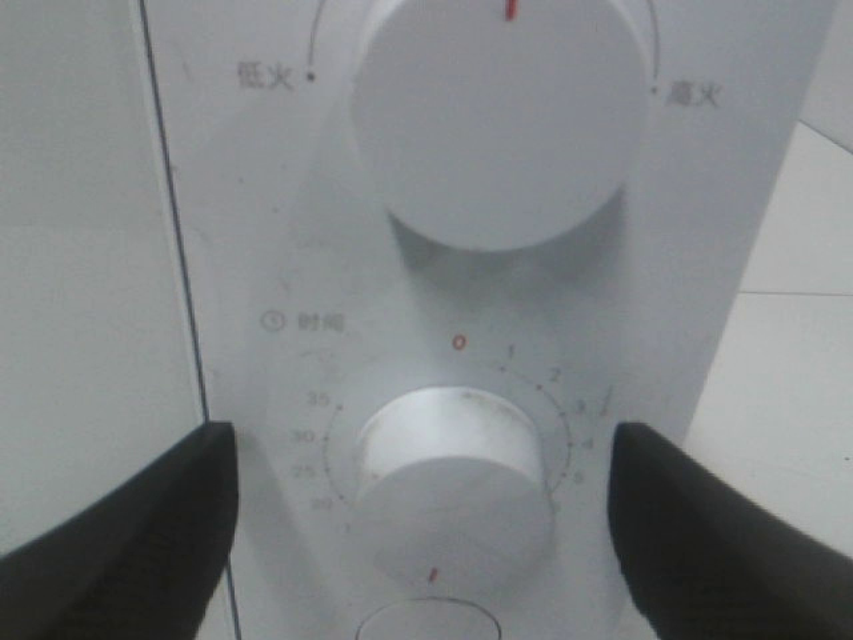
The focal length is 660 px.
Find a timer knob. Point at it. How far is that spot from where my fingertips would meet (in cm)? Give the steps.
Where the fingertips would meet: at (428, 466), depth ≈ 12.0 cm
Timer knob: at (453, 467), depth ≈ 11.4 cm
Forward = object depth − fingertip depth = 11.4 − 12.0 = -0.6 cm
Right of the fingertips ≈ 0.4 cm
Down from the fingertips ≈ -0.1 cm
Total distance = √(forward² + right² + down²) = √((-0.6)² + 0.4² + (-0.1)²) = 0.7 cm
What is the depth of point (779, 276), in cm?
44.5
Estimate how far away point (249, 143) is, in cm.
10.2
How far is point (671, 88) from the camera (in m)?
0.100
